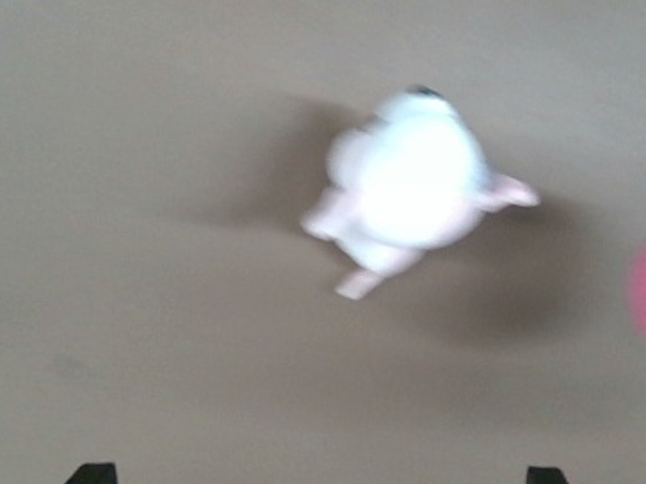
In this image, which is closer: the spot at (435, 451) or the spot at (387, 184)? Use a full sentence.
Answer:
In this photo, of the spot at (435, 451) and the spot at (387, 184), the one closer to the camera is the spot at (387, 184).
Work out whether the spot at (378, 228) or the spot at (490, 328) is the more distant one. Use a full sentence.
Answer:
Checking the spot at (378, 228) against the spot at (490, 328), the farther from the camera turns out to be the spot at (490, 328).
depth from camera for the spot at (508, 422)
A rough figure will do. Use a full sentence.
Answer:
Relative to the camera, the spot at (508, 422) sits at a depth of 691 mm.
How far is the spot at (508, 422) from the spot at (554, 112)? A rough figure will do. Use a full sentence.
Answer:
The direct distance between the spot at (508, 422) and the spot at (554, 112) works out to 312 mm.
